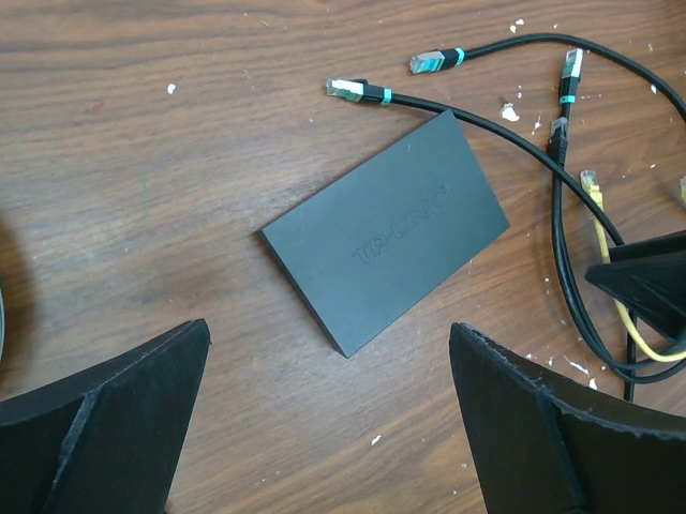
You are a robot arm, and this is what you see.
sideways offset the dark grey rectangular box near column 366, row 246 vs gripper
Tell me briefly. Close to 0.019 m to the right.
What is the depth gap between the gripper fingertips and the dark grey rectangular box near column 366, row 246, along the approach direction only? Tell me briefly. Roughly 0.107 m ahead of the tips.
